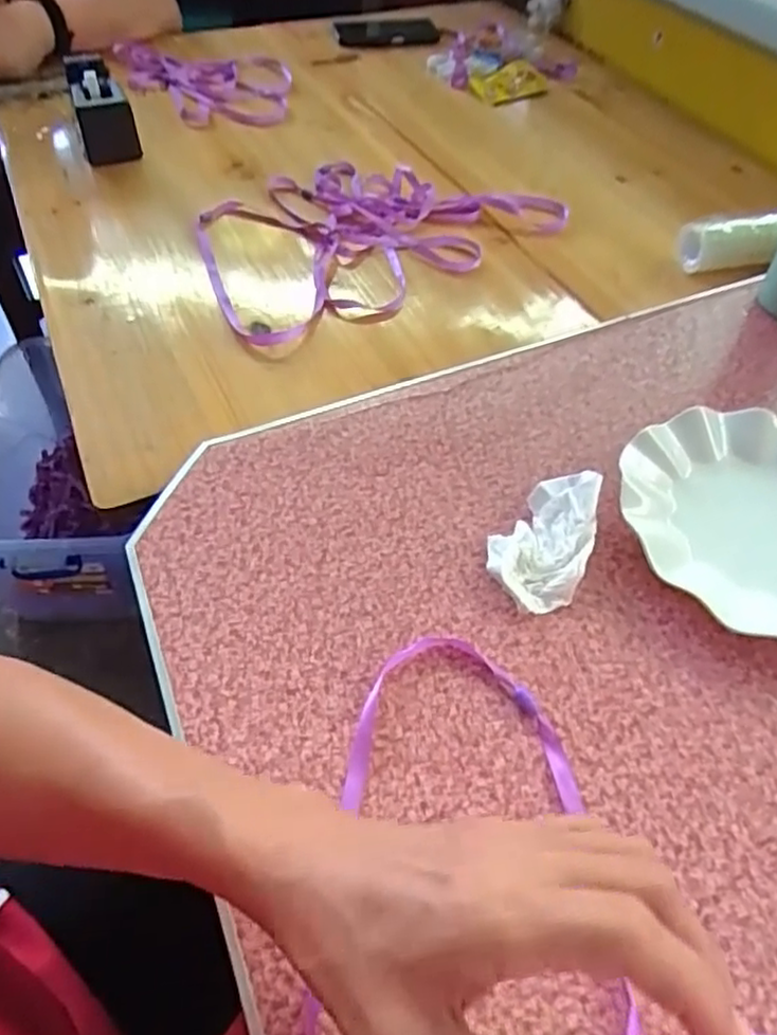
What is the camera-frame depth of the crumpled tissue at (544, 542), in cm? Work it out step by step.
Opposite edges: (590, 470), (523, 610)
Physical size parallel to the image plane ~ 10.0 cm
Apparent size = sqrt((590 - 523)**2 + (610 - 470)**2) = 155 px
Focal length ~ 710 px
Depth = focal length * physical size / apparent size = 710 * 10.0 / 155 = 45.8 cm
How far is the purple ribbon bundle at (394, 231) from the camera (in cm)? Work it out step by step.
Opposite edges: (216, 301), (567, 206)
Physical size parallel to the image plane ~ 38.7 cm
Apparent size = sqrt((567 - 216)**2 + (301 - 206)**2) = 364 px
Depth = focal length * physical size / apparent size = 710 * 38.7 / 364 = 75.5 cm
